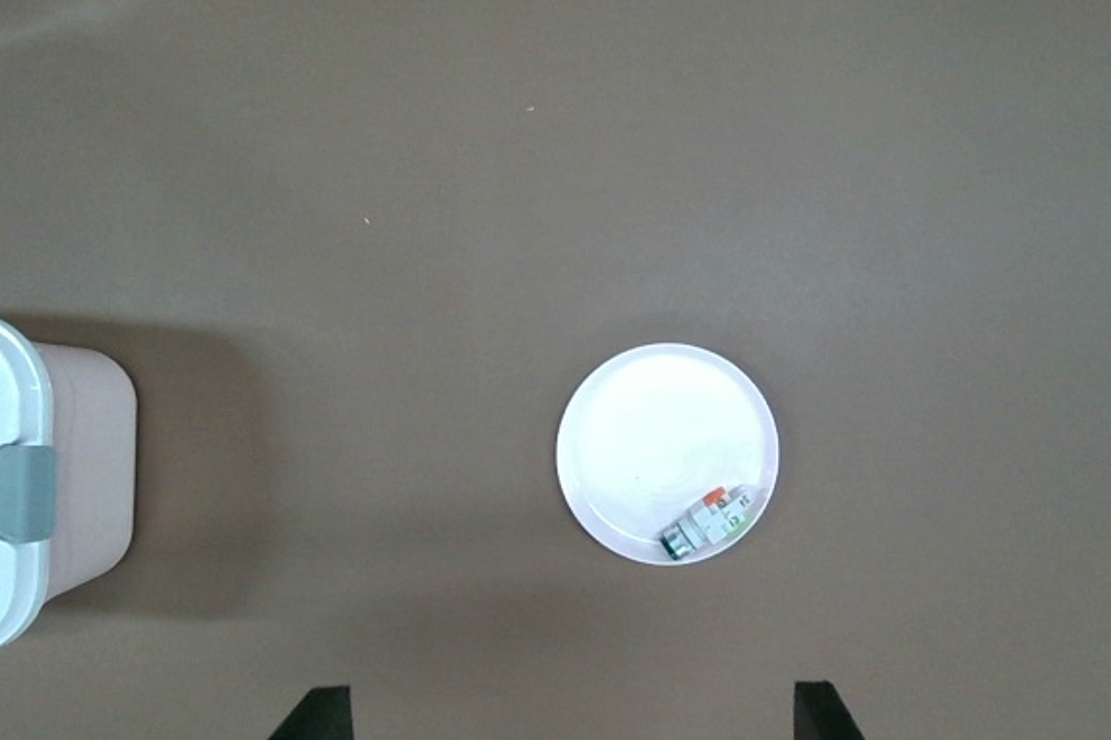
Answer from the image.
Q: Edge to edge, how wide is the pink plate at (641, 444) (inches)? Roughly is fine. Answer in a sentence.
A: For the pink plate at (641, 444), the width is 7 inches.
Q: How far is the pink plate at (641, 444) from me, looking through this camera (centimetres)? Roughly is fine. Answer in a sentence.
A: In camera coordinates, the pink plate at (641, 444) has a depth of 64 centimetres.
